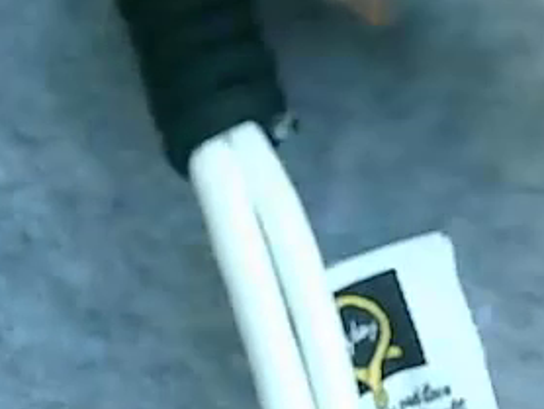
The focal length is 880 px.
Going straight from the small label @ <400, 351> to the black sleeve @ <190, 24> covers 2.1 inches.
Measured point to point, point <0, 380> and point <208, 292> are 1.5 inches apart.
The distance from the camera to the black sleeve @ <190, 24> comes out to 4.7 inches.
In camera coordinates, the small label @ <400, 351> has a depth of 4.9 inches.
